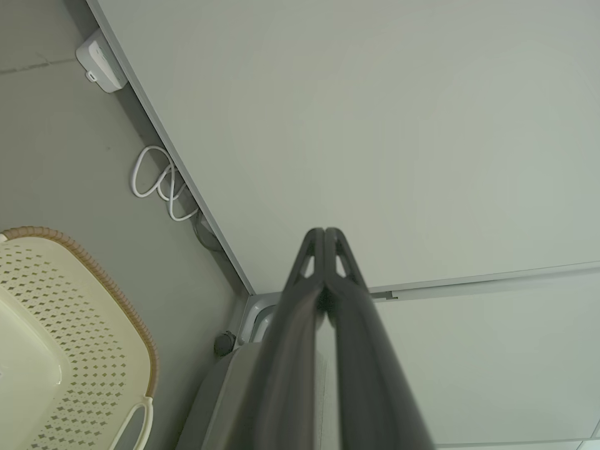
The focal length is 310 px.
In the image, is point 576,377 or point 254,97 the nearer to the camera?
point 254,97

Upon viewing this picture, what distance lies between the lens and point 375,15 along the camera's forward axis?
48.6 centimetres

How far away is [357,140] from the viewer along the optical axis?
621mm

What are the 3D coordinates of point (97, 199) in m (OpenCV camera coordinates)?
(-0.373, -0.049, 0.597)

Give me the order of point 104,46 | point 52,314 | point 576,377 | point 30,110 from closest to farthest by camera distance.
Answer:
1. point 52,314
2. point 30,110
3. point 104,46
4. point 576,377

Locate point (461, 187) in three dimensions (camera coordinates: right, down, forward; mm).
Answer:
(360, -83, 645)

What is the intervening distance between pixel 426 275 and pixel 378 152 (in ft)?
1.292

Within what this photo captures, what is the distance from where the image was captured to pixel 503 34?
46.5cm

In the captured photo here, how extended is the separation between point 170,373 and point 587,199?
101.1 centimetres

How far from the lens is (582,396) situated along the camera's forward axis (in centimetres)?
104.9

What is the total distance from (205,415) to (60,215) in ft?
1.505

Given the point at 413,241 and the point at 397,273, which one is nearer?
the point at 413,241

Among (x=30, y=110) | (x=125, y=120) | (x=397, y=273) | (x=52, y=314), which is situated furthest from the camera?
(x=397, y=273)

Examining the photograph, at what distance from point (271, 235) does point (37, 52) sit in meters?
0.563

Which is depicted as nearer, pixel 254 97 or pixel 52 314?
pixel 52 314

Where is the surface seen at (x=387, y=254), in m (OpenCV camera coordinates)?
(0.232, 0.076, 0.792)

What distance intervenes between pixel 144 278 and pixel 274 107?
1.469 feet

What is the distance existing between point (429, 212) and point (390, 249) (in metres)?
0.144

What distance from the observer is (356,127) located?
604 millimetres

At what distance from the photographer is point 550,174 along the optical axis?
592 mm

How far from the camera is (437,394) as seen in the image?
1176mm

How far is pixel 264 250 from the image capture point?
0.851 metres

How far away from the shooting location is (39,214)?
0.497m
